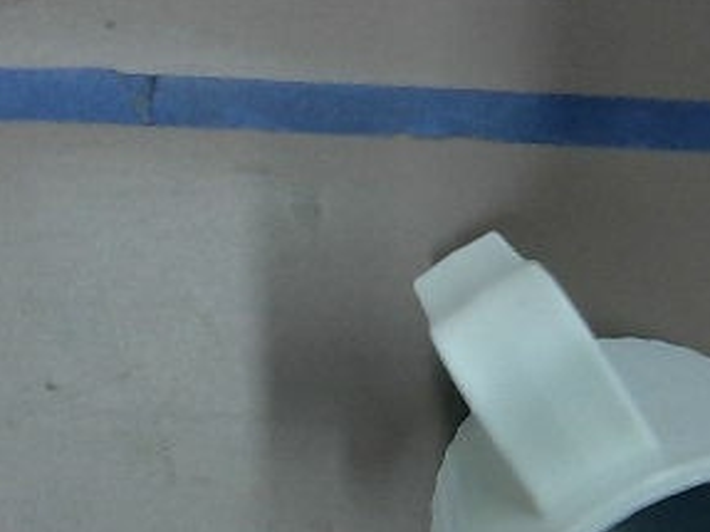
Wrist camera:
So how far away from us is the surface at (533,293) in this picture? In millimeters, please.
approx. 147 millimeters
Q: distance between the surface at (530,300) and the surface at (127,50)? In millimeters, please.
approx. 112 millimeters
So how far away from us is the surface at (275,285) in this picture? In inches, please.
approx. 9 inches
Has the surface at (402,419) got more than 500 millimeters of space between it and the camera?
no
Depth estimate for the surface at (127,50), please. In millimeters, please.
approx. 225 millimeters
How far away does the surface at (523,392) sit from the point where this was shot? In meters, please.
approx. 0.15 meters
